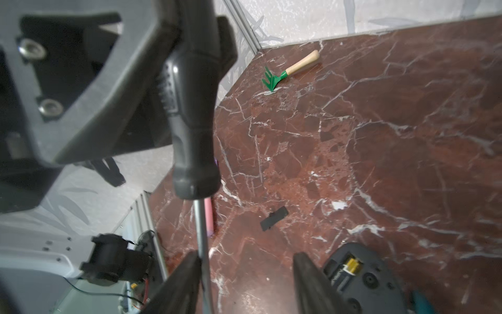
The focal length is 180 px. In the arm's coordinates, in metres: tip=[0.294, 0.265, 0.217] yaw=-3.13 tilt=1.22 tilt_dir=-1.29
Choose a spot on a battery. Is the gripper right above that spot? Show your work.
Battery: pixel (343, 273)
Spot straight below the gripper: (338, 288)
Offset right in the picture: about 0.019 m
Offset up in the picture: about 0.009 m
Picture right, in the arm's axes = (cos(yaw), sin(yaw)) = (cos(-3.13), sin(-3.13)) = (-1.000, -0.012)
Picture up, in the arm's axes = (-sin(yaw), cos(yaw)) = (0.012, -1.000)
Move = offset right * picture right + offset up * picture up = 0.019 * (-1.000, -0.012) + 0.009 * (0.012, -1.000) = (-0.019, -0.009) m
New position = tip + move = (0.294, 0.265) + (-0.019, -0.009) = (0.275, 0.256) m
Distance to move = sqrt((-0.019)^2 + (-0.009)^2) = 0.021 m
Lined up (within 0.02 m)? 0.021 >= 0.02, so no
